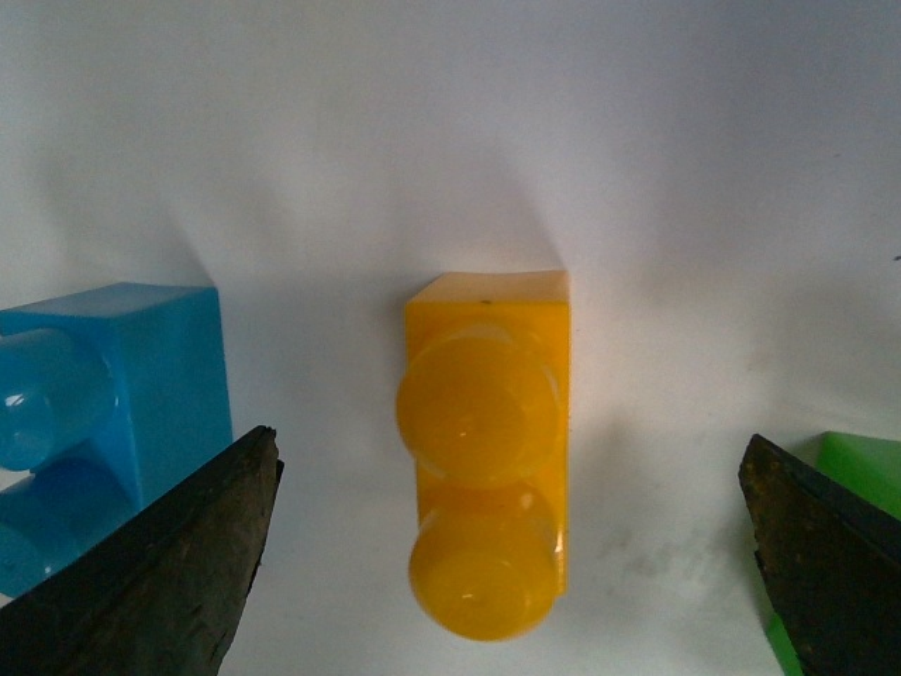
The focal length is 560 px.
Input: Would it be wrong to deny that the yellow block at pixel (486, 458) is to the right of the blue brick at pixel (99, 409), from the camera's perspective?
Output: yes
Input: Which way should the blue brick at pixel (99, 409) slide to reach the nearer side edge of the photo, right or left?
Output: left
